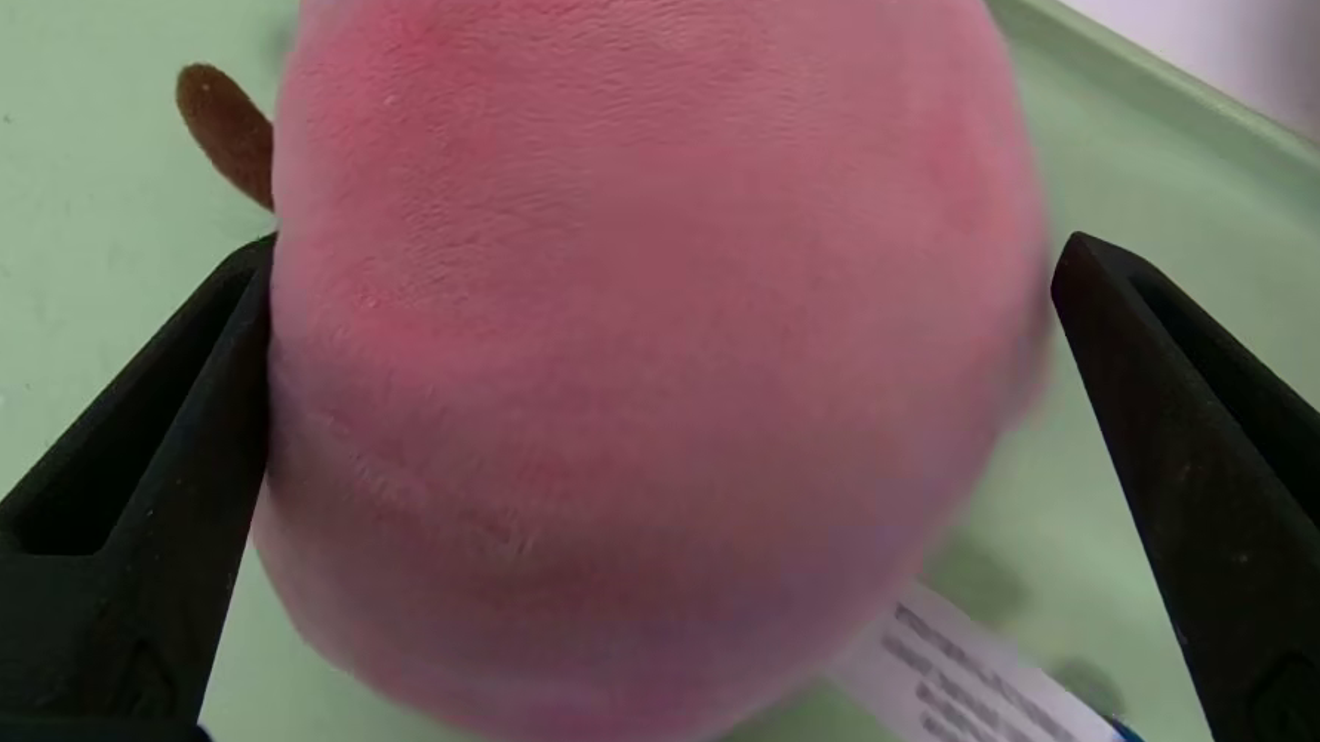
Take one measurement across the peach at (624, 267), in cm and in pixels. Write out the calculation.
True span ≈ 8.6 cm
Edge pixels: (276, 250), (1047, 288)
Apparent span = √((1047 - 276)² + (288 - 250)²) = 772 px
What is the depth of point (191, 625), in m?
0.08
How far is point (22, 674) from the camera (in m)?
0.06
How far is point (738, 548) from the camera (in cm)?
9.2
